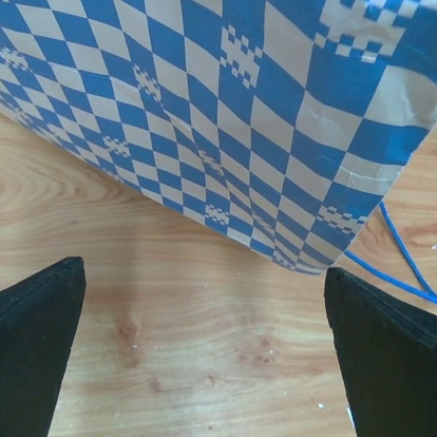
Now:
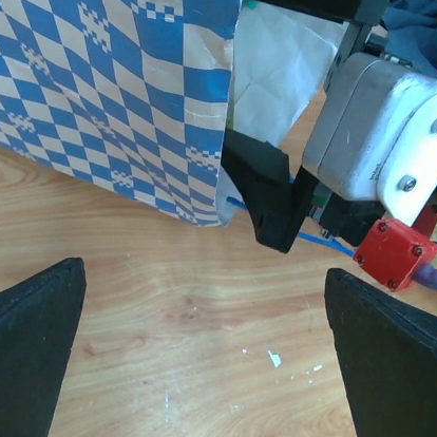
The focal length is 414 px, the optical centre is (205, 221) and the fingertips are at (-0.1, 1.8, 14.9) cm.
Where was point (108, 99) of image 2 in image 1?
[229, 137]
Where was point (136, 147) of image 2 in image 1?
[248, 190]
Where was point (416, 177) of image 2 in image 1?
out of view
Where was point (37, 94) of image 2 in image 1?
[140, 119]
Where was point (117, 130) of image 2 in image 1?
[229, 169]
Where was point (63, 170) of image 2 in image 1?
[152, 196]
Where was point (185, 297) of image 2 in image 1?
[261, 337]
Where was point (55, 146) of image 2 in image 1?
[149, 172]
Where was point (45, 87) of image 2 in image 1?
[151, 112]
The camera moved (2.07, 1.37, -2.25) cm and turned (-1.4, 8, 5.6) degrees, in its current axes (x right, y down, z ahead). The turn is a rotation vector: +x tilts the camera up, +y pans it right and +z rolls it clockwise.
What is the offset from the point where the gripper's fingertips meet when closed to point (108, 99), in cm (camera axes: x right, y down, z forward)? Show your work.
In image 1: (229, 137)
Lens distortion: small
Without the rotation = (229, 137) rotated by (1.4, -8, -5.6) degrees = (162, 127)
Parallax in x = 162 - 108 = 54 px
Pixels from centre = 162 - 205 = -43 px
Depth = (focal length * move right - pixels from centre * move ahead) / parallax = (414 * 2.07 - (-43) * (-2.25)) / 54 = (856.98 - 96.75) / 54 = 760.23 / 54 = 14.1 cm
Right of the camera = (x - centre x) * depth / focal length = (108 - 205) * 14.1 / 414 = -3.3 cm
Down from the camera = (y - centre y) * depth / focal length = (99 - 221) * 14.1 / 414 = -4.2 cm
From the fingertips = (right, down, depth) - fingertips = (-3.3, -4.2, 14.1) - (-0.1, 1.8, 14.9) = (-3.2, -6.0, -0.8) cm
Between the fingers? no
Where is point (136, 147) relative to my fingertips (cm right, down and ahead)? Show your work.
In image 1: (248, 190)
Lens distortion: small
Without the rotation = (248, 190) rotated by (1.4, -8, -5.6) degrees = (186, 179)
Parallax in x = 186 - 136 = 50 px
Pixels from centre = 186 - 205 = -19 px
Depth = (focal length * move right - pixels from centre * move ahead) / parallax = (414 * 2.07 - (-19) * (-2.25)) / 50 = (856.98 - 42.75) / 50 = 814.23 / 50 = 16.3 cm
Right of the camera = (x - centre x) * depth / focal length = (136 - 205) * 16.3 / 414 = -2.7 cm
Down from the camera = (y - centre y) * depth / focal length = (147 - 221) * 16.3 / 414 = -2.9 cm
From the fingertips = (right, down, depth) - fingertips = (-2.7, -2.9, 16.3) - (-0.1, 1.8, 14.9) = (-2.6, -4.7, 1.4) cm
Between the fingers? no
